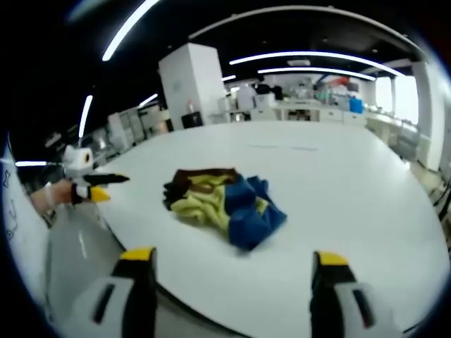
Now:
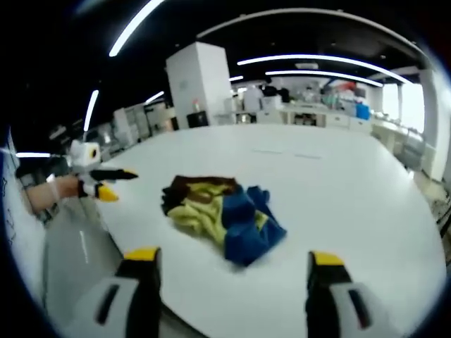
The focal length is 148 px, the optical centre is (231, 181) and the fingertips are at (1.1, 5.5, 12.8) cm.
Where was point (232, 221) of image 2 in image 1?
[235, 207]
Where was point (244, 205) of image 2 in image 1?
[245, 193]
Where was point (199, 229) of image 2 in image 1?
[203, 218]
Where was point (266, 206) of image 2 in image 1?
[266, 194]
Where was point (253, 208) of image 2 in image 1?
[253, 195]
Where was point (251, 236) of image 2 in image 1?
[253, 221]
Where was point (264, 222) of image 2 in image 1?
[265, 208]
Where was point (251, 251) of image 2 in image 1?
[253, 236]
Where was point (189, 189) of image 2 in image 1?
[191, 182]
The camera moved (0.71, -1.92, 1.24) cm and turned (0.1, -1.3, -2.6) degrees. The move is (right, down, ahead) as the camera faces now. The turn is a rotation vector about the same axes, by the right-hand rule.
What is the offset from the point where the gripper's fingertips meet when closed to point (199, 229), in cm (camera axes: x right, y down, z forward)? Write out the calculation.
Same point in image 1: (203, 218)
Lens distortion: too large to triangulate
Depth by eye ≈ 26.2 cm
Right of the camera ≈ -5.9 cm
Down from the camera ≈ 8.9 cm
From the fingertips = (right, down, depth) - fingertips = (-5.9, 8.9, 26.2) - (1.1, 5.5, 12.8) = (-7.0, 3.4, 13.4) cm
Is that point where the fingertips would close? no
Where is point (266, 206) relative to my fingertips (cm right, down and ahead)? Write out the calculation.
Same point in image 1: (266, 194)
Lens distortion: too large to triangulate
Depth by eye ≈ 27.4 cm
Right of the camera ≈ 6.7 cm
Down from the camera ≈ 4.8 cm
From the fingertips = (right, down, depth) - fingertips = (6.7, 4.8, 27.4) - (1.1, 5.5, 12.8) = (5.6, -0.7, 14.6) cm
Is that point where the fingertips would close? no
